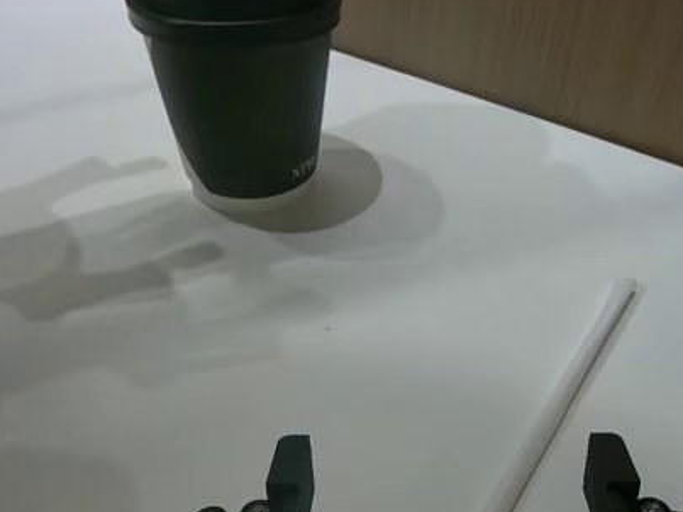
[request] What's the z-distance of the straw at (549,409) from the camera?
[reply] 245 millimetres
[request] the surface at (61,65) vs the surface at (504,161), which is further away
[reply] the surface at (61,65)
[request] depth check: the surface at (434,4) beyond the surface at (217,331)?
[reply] yep
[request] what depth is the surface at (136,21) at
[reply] 275 millimetres
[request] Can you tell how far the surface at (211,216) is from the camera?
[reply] 329 millimetres
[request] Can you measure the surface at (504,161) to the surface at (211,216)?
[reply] 164 millimetres
